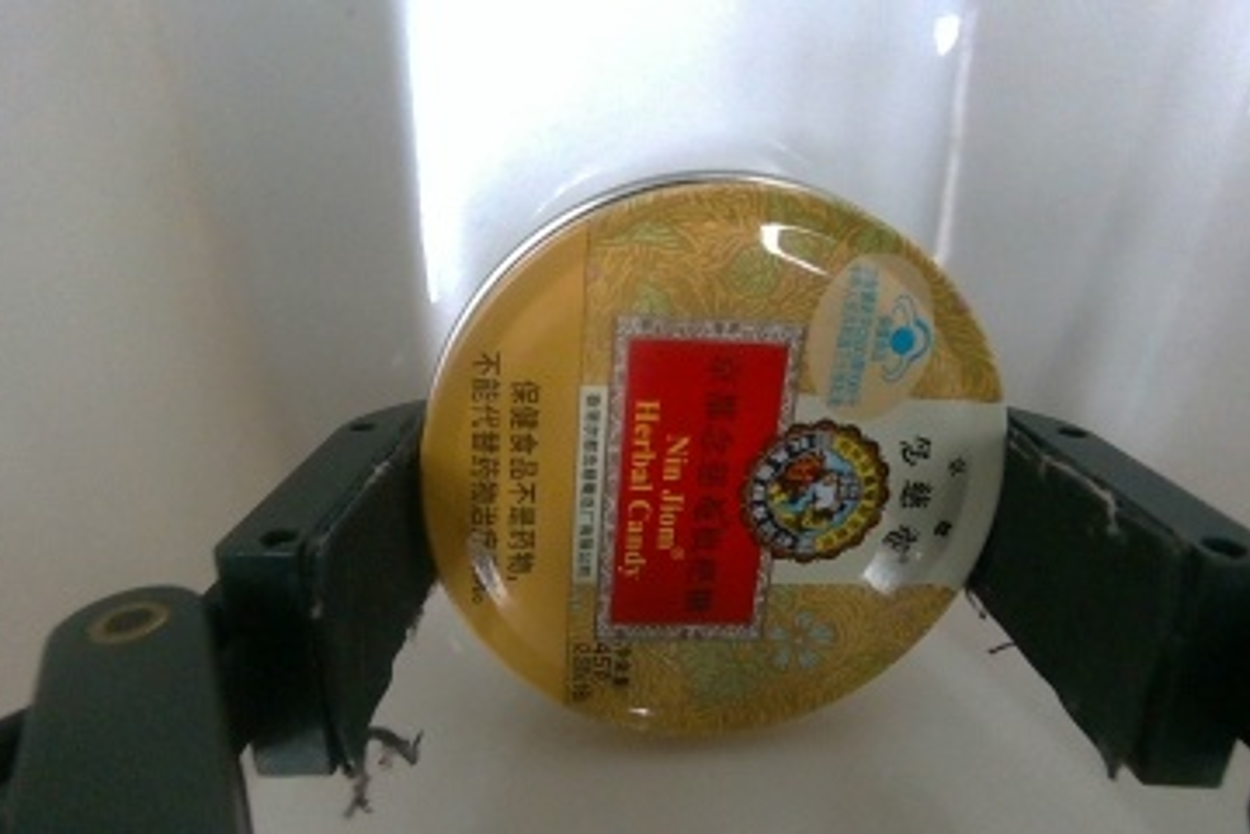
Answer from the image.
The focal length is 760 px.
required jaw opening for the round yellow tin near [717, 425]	2.6 in
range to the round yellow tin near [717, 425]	3.3 in
